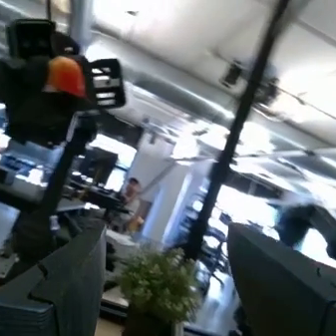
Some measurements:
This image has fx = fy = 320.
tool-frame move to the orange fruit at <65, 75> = left 0.07 m, up 0.04 m, forward 0.19 m
